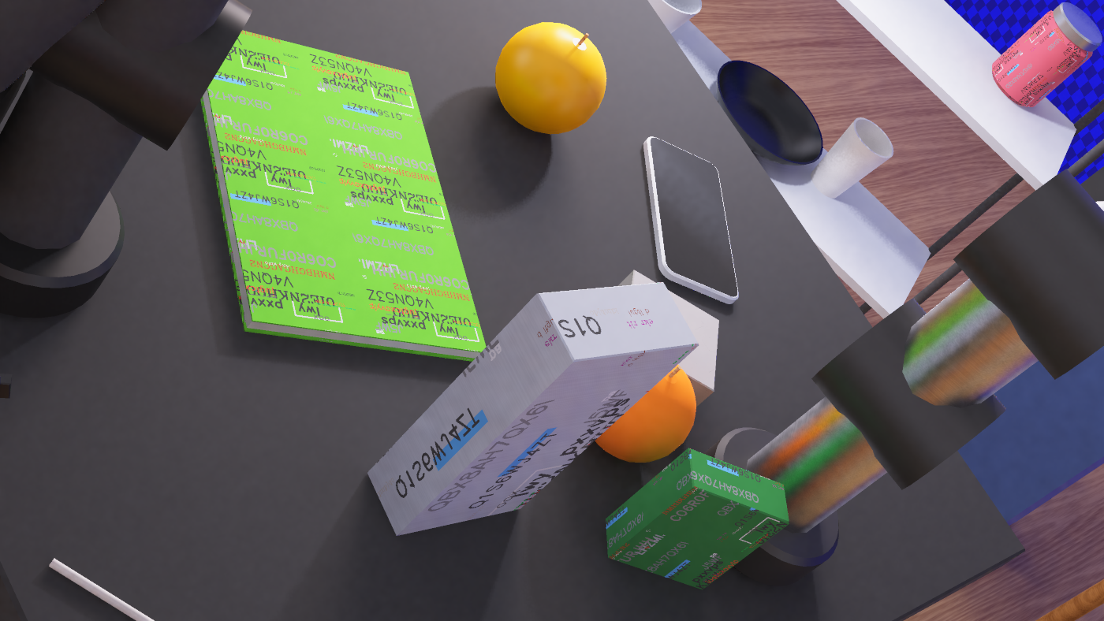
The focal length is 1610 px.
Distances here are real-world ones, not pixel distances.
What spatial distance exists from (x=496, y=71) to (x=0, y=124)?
0.38 m

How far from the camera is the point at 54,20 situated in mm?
688

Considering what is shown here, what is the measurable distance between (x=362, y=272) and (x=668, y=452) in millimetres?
222

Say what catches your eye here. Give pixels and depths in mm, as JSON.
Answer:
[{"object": "phone", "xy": [689, 221], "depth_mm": 1224}]

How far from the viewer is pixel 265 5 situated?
43.30 inches

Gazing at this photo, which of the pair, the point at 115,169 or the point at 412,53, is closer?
the point at 115,169

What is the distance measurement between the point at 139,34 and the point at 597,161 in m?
0.55

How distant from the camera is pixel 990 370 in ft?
2.98

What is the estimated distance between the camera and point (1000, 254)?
0.86 metres

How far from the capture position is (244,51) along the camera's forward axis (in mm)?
1041

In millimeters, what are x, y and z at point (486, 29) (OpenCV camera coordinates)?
(-50, -217, 1237)

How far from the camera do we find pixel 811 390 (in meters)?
1.20

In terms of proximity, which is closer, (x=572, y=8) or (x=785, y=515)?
(x=785, y=515)

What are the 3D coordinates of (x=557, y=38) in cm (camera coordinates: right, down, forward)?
(0.4, -19.5, 114.6)

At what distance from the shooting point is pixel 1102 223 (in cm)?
86.2

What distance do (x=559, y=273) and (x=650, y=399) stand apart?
15.8 cm

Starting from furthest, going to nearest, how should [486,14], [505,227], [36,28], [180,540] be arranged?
[486,14] > [505,227] > [180,540] > [36,28]

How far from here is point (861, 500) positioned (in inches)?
45.43
